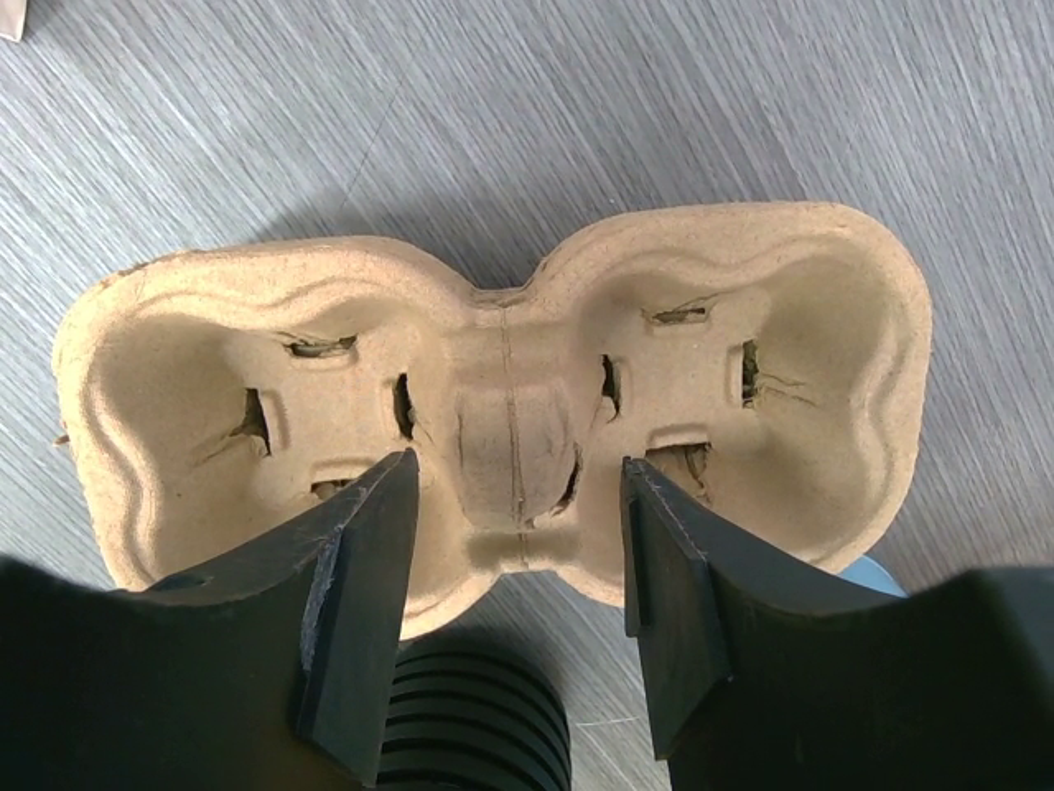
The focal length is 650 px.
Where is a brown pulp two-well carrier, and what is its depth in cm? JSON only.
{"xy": [494, 300], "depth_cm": 16.4}
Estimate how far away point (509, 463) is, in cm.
16.1
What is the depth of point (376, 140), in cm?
20.0
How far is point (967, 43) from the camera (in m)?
0.20
